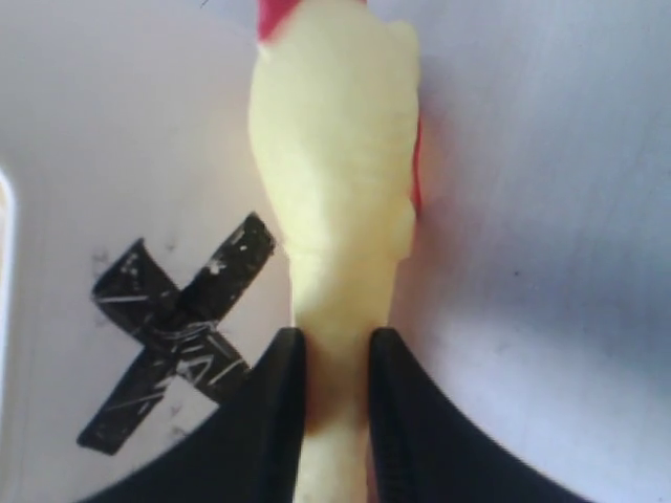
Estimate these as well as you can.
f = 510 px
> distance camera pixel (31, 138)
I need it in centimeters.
Maybe 9.2 cm.
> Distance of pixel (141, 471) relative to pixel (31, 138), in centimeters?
Around 6.1 cm, point to point.
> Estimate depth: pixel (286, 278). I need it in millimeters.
Around 141 mm.
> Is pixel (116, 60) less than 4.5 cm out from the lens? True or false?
False
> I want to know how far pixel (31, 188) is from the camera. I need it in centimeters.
Its depth is about 9.3 cm.
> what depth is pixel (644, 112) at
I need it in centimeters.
Roughly 10.3 cm from the viewpoint.
